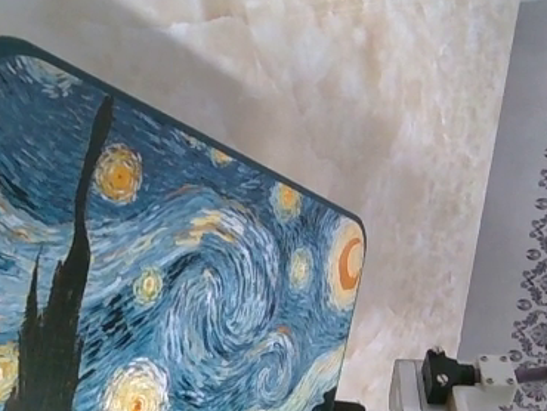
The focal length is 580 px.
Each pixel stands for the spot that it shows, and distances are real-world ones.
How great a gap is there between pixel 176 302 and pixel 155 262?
13 millimetres

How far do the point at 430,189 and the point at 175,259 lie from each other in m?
0.41

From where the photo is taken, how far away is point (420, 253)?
520 mm

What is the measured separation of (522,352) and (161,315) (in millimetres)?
657

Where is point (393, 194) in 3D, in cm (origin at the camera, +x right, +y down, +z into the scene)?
(8.9, -0.7, 45.6)

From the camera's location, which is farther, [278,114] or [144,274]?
[278,114]

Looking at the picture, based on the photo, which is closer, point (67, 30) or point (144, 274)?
point (144, 274)

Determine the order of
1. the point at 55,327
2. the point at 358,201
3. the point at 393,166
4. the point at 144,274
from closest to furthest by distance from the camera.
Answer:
1. the point at 55,327
2. the point at 144,274
3. the point at 358,201
4. the point at 393,166

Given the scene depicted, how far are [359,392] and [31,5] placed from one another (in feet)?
1.18

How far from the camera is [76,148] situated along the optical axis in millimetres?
111

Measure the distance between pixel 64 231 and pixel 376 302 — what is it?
0.36 metres

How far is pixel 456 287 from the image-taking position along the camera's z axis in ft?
2.05

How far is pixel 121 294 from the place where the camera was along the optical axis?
0.409 ft

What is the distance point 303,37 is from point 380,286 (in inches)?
8.18

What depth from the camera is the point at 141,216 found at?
0.419 feet

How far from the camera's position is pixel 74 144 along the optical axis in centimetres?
11.1

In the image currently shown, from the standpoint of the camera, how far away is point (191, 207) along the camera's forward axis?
14.2 cm

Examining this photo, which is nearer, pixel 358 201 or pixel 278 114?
pixel 278 114

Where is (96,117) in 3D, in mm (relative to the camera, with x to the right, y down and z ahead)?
(-35, -18, 115)

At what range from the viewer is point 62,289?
0.364ft

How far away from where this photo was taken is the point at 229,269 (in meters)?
0.16

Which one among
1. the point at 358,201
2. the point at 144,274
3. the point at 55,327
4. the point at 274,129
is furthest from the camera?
the point at 358,201

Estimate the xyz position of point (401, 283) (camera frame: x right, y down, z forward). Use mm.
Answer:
(103, 64, 490)
